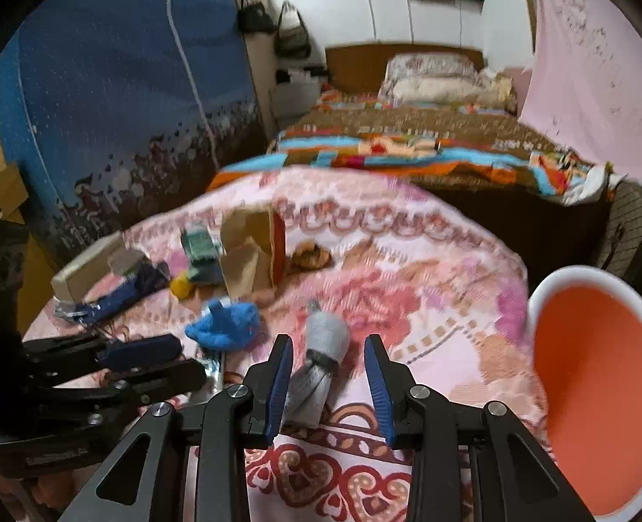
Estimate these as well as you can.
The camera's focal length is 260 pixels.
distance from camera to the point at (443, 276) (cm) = 15
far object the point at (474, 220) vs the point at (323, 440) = point at (474, 220)
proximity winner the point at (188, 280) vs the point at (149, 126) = point at (188, 280)
